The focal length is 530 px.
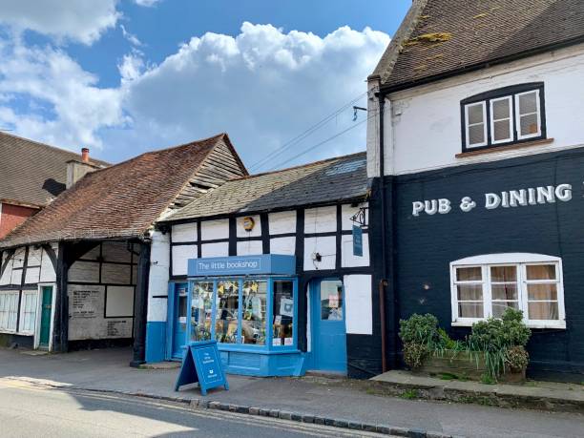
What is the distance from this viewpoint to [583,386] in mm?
9125

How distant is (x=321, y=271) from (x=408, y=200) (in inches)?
103

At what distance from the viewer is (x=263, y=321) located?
12.5 metres

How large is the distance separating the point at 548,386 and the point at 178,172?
1343 centimetres

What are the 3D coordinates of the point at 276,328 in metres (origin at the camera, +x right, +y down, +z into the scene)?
(-0.37, 2.57, 12.41)

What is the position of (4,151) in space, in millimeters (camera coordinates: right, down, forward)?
(-14395, -3390, 26547)

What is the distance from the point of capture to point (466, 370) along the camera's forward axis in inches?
400

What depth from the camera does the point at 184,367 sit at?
1044 cm

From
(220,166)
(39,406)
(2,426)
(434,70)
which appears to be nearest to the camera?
(2,426)

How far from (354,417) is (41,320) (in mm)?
14201

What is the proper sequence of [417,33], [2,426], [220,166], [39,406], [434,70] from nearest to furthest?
[2,426] → [39,406] → [434,70] → [417,33] → [220,166]

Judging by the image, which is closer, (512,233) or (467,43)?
(512,233)

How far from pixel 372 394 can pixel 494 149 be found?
542 cm

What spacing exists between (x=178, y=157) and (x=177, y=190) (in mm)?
3450

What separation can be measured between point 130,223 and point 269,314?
606 cm

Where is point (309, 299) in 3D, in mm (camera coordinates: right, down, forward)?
(425, 1930, 12773)

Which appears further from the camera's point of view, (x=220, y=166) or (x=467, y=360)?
(x=220, y=166)

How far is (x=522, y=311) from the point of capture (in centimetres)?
991

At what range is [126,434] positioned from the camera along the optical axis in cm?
720

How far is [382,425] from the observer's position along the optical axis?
777 cm

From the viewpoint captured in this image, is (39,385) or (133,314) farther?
(133,314)

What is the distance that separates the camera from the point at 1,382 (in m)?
12.3

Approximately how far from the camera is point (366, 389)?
10.4 m
